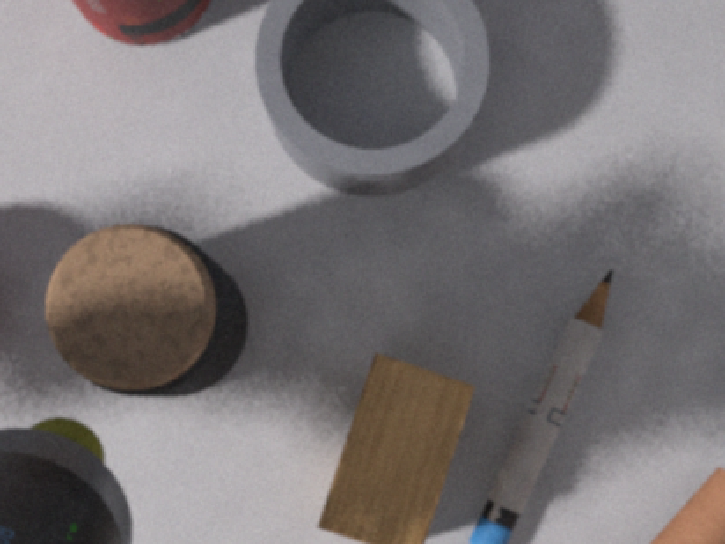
In this image, the depth of the jar at 145,312 is roughly 37.9 cm.
In this image, the depth of the surface at 81,360 is roughly 37.7 cm.
In this image, the depth of the surface at 192,263 is roughly 38.1 cm.
